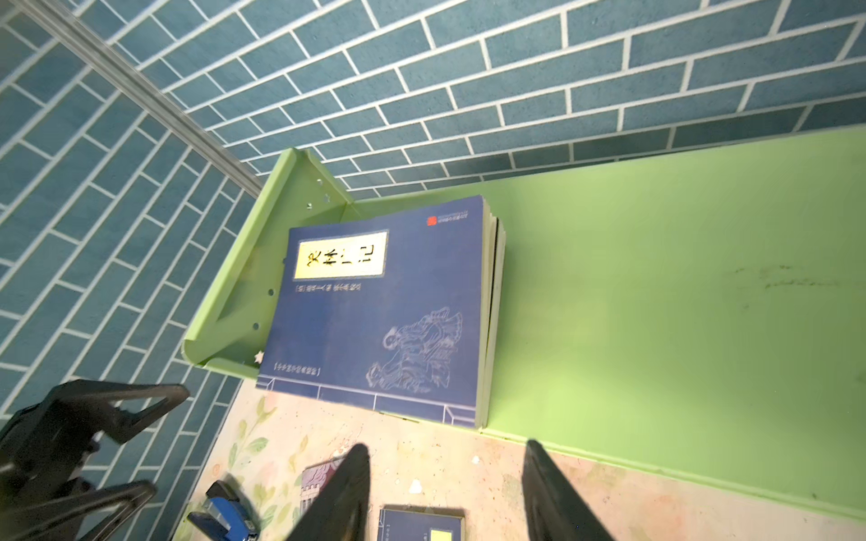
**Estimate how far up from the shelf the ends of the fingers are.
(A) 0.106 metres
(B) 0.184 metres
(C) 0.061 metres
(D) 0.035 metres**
A

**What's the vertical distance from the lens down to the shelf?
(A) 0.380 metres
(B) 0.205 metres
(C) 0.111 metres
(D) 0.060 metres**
B

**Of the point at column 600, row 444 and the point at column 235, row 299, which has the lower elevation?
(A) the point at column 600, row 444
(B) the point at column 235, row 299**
A

